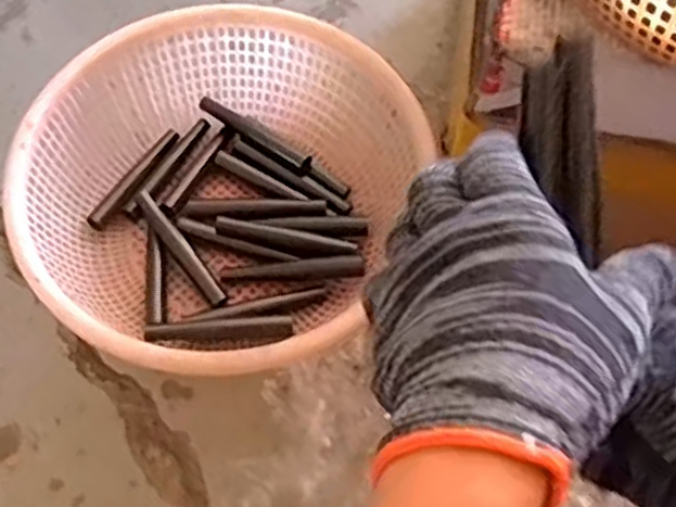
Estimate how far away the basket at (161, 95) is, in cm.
82.7
